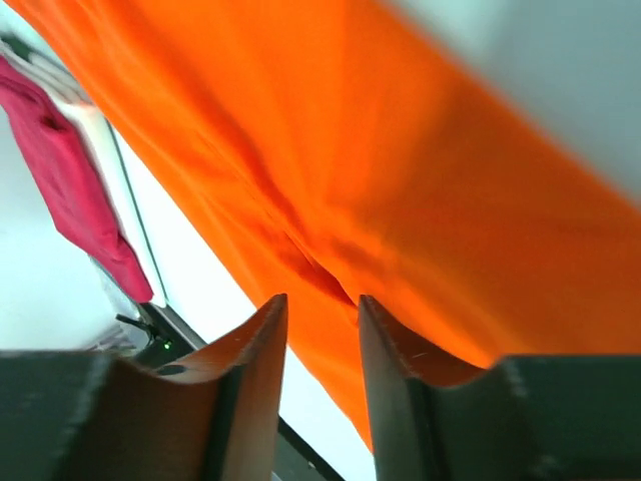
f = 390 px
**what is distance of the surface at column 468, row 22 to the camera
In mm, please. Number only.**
108

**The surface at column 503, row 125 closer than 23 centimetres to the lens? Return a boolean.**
True

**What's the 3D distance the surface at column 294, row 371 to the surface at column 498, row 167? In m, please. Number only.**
0.242

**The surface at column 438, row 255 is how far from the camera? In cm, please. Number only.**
14.7

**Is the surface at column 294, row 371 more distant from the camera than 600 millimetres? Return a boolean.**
False

